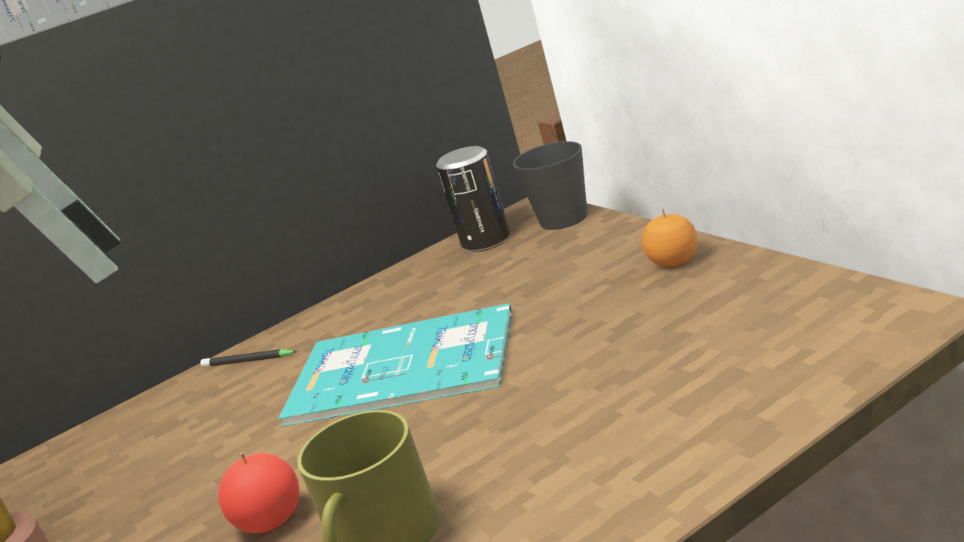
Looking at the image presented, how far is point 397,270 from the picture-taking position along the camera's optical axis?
1.326 metres

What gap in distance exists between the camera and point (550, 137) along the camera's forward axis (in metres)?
2.262

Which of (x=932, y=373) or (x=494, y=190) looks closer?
(x=932, y=373)

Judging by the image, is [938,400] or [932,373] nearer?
[932,373]

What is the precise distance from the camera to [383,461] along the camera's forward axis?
2.505 feet

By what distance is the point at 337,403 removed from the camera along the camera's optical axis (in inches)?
40.47

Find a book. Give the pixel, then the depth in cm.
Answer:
(401, 365), 106.3 cm

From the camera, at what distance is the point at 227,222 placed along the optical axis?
49.56 inches

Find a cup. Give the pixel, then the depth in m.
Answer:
[554,183], 1.265 m

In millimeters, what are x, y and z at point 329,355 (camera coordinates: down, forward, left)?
(94, 1130, 168)

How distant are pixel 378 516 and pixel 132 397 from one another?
583 mm

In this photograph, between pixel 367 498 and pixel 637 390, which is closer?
pixel 367 498

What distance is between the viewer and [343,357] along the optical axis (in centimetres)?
111.8

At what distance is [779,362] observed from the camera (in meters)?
0.896

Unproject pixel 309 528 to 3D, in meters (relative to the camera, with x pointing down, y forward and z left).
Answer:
(0.218, 0.865, 0.145)

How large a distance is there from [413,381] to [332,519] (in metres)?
0.292

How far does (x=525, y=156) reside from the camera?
132.5 cm

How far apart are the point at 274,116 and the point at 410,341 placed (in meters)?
0.357

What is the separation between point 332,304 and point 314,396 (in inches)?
9.70
